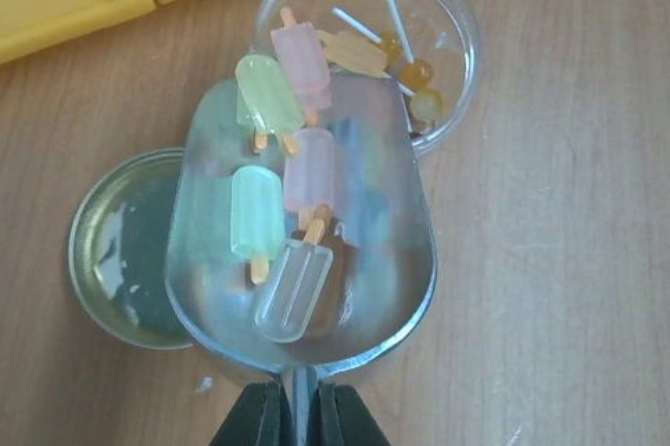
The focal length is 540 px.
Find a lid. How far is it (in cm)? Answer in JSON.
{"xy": [122, 220], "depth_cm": 23.8}
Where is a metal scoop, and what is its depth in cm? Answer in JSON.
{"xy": [380, 213], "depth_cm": 11.3}
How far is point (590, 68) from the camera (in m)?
0.26
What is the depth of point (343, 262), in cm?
11.2
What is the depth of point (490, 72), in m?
0.26
